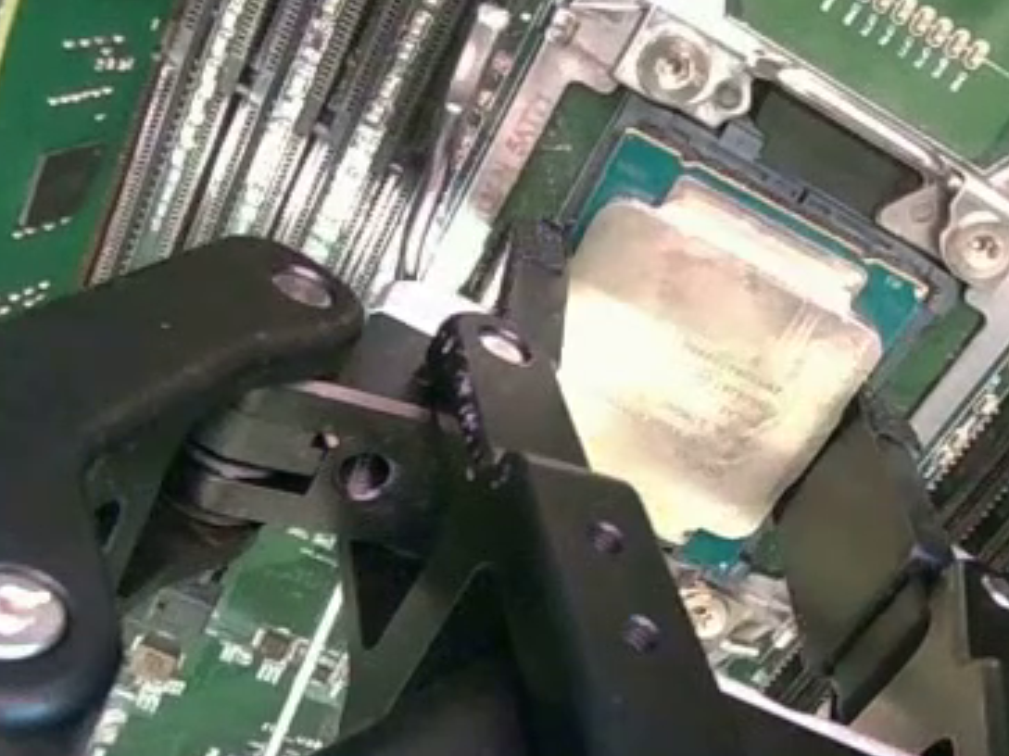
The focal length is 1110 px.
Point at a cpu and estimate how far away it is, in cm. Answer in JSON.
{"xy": [726, 326], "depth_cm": 14.0}
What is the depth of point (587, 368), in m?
0.14
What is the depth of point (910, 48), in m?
0.14
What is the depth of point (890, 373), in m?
0.15
